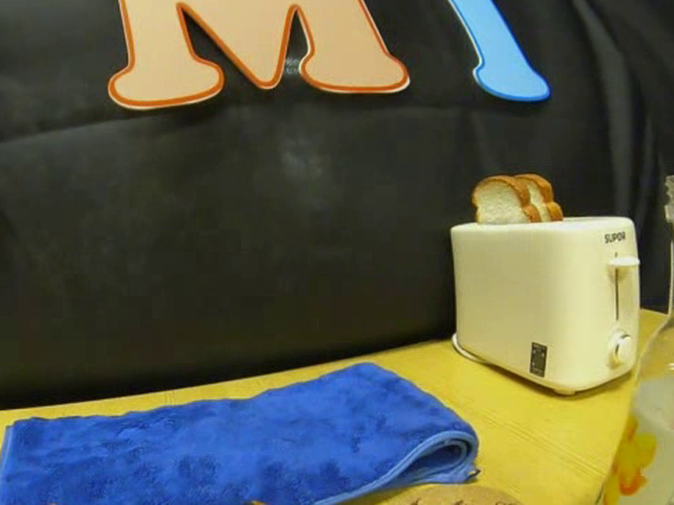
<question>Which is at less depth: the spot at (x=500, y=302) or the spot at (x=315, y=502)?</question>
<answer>The spot at (x=315, y=502).</answer>
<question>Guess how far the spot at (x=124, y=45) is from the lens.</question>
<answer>39.2 cm.</answer>
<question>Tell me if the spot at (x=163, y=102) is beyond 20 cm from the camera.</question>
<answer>Yep.</answer>
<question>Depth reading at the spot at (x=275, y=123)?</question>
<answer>45.8 cm.</answer>
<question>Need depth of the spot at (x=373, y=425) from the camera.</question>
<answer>27.3 cm.</answer>
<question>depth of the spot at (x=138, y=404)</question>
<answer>38.6 cm.</answer>
